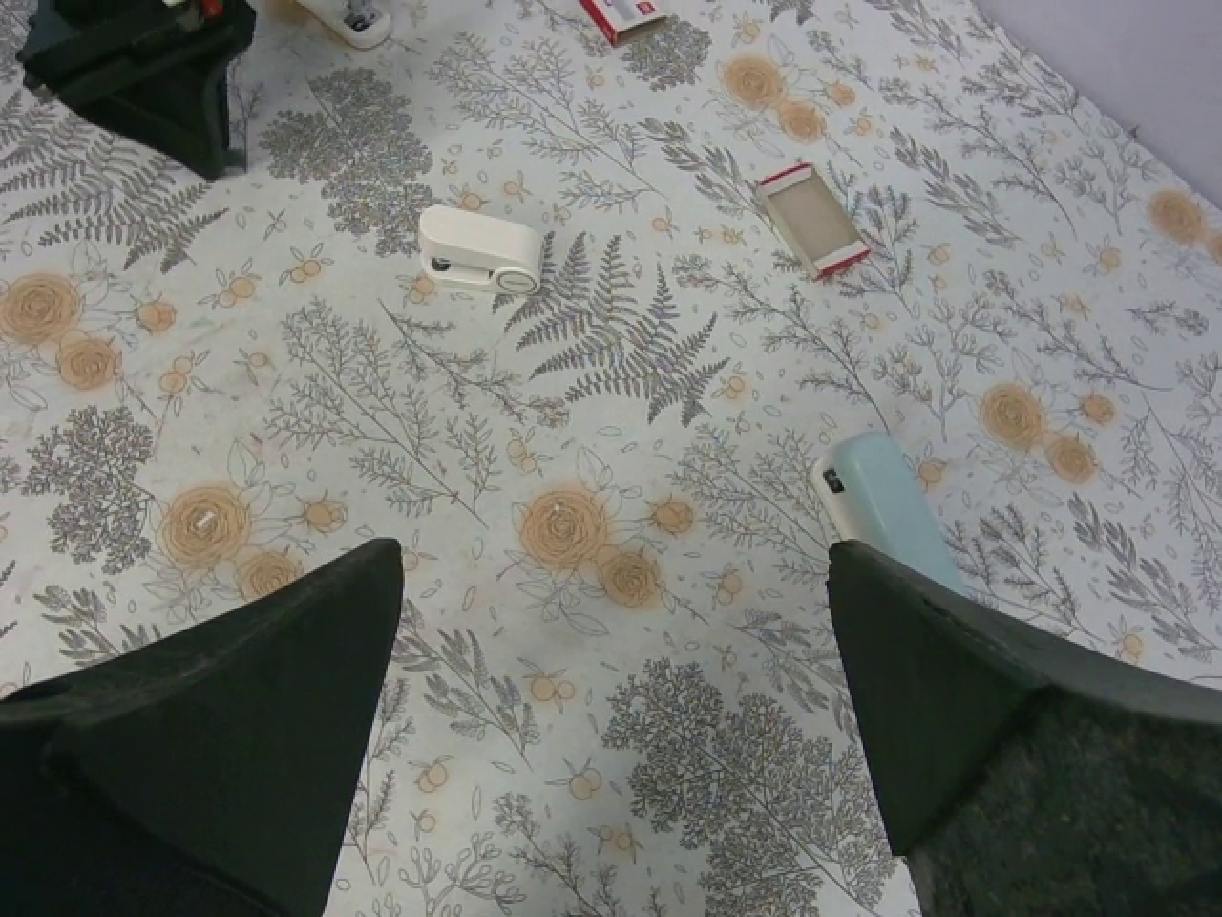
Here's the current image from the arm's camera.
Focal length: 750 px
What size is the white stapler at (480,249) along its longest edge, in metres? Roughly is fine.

Best guess, 0.06 metres.

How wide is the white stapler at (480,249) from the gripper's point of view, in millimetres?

That'd be about 41 millimetres.

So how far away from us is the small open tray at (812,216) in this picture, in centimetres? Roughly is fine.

Around 45 centimetres.

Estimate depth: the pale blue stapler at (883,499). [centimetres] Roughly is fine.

That's 35 centimetres.

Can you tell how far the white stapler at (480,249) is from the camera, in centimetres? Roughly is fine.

About 38 centimetres from the camera.

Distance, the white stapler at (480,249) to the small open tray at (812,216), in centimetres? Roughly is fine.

20 centimetres

